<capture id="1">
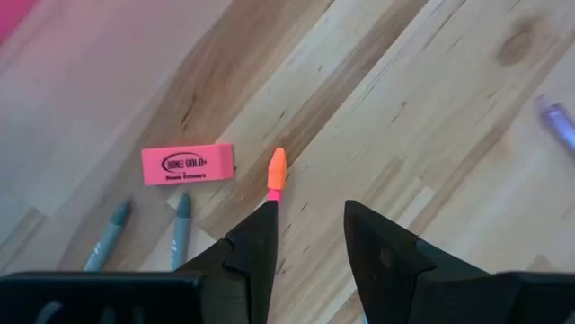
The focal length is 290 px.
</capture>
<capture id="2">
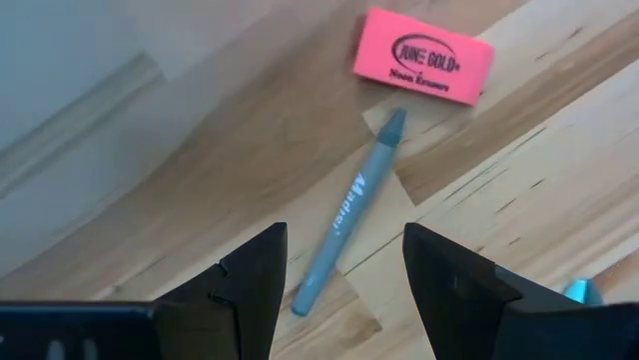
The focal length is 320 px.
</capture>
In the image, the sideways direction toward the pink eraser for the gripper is right.
